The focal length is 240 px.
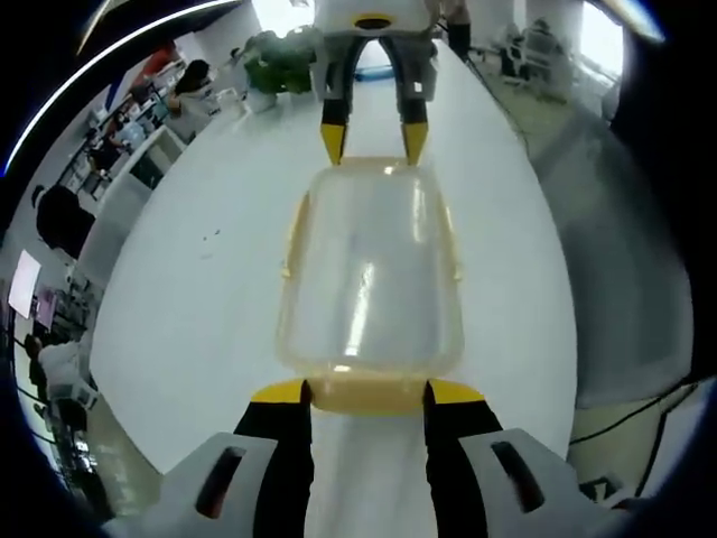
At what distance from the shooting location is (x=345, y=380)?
106mm

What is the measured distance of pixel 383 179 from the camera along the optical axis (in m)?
0.218

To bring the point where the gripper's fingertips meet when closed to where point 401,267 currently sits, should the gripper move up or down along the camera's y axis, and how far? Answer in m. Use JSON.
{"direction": "up", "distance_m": 0.052}

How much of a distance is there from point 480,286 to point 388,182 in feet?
0.534

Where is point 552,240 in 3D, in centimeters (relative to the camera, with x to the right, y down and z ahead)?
(27.7, -4.3, 26.8)

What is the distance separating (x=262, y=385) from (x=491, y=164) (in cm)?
49.6

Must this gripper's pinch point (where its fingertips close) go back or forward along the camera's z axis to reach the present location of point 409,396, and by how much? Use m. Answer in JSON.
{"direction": "back", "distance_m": 0.020}

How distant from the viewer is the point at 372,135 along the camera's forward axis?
1.448 ft

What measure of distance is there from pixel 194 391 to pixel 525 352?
456 mm

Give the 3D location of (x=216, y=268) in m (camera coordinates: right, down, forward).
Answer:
(-0.255, -0.002, 0.352)

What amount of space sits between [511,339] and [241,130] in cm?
89.8

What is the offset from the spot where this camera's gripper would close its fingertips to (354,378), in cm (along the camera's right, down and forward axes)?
(-0.3, 0.2, -1.8)

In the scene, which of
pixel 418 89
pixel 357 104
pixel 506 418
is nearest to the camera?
pixel 418 89

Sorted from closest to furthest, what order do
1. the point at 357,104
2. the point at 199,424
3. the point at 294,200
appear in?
the point at 199,424
the point at 294,200
the point at 357,104

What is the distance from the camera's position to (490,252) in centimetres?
28.0

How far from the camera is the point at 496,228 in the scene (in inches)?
11.58

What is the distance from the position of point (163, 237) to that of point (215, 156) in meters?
0.304

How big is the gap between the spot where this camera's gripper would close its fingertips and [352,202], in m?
0.145

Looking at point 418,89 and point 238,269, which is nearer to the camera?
point 418,89

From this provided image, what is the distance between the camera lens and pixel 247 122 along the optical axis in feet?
2.144

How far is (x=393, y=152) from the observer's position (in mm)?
401

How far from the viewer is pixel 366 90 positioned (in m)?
0.585

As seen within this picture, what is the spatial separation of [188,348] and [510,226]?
0.528 m

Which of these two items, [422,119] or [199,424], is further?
[199,424]

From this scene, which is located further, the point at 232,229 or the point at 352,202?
the point at 232,229

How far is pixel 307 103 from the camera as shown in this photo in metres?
0.610

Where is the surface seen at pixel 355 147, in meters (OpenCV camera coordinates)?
(-0.019, -0.242, 0.428)
